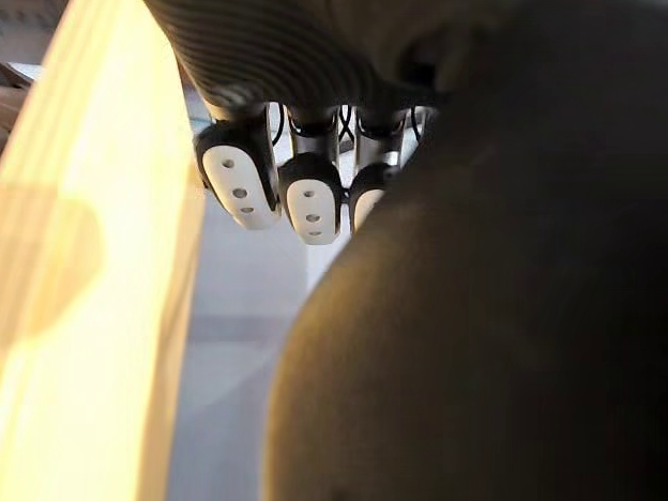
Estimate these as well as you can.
Between the dark housing seen at [482, 316] and the spot at [281, 376], the distance is 1.6in.
The direct distance between the spot at [242, 219] and the spot at [198, 63] works out to 2.2in.
Relative to the camera, the dark housing seen at [482, 316] sits at a depth of 1.7in.
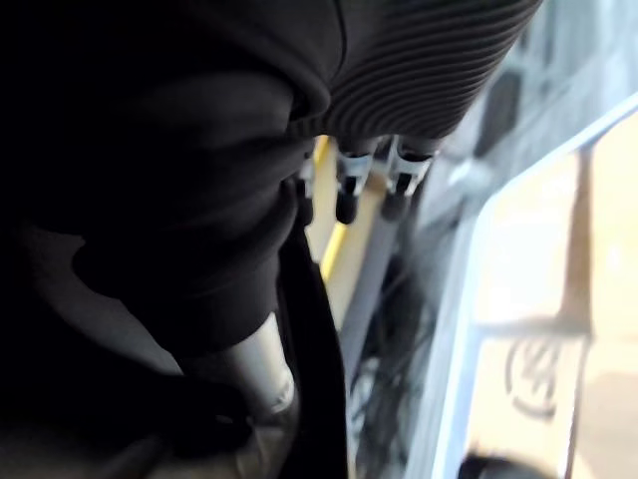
Between the dark shell seen at [151, 200] and the spot at [196, 358], the distance is 2.0in.
The direct distance between the spot at [280, 448] and the spot at [207, 72] works out to 4.8in.
Relative to the camera, the dark shell seen at [151, 200] sits at a depth of 2.3in.
